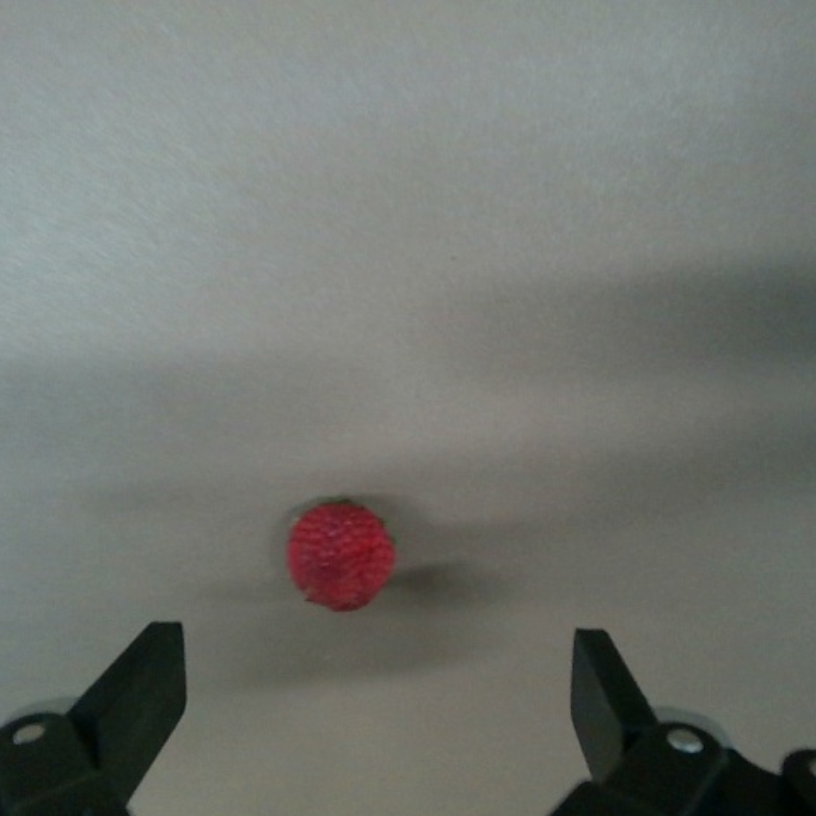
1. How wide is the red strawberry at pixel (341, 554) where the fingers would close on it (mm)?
30 millimeters
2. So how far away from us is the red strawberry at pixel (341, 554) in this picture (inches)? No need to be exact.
It's about 7 inches away.
